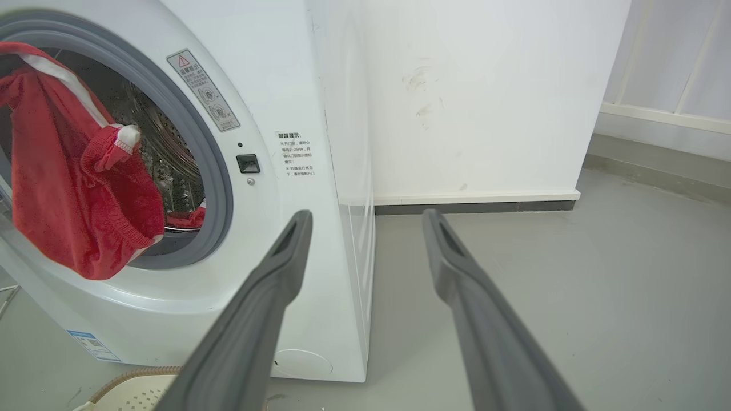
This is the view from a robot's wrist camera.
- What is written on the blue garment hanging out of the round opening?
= The garment hanging out of the opening is red with white trim, not blue, and no writing can be seen on it.
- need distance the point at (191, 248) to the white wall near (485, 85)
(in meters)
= 0.808
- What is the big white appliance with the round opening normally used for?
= It is normally used for washing clothes.
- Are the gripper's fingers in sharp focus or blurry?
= Somewhat blurry
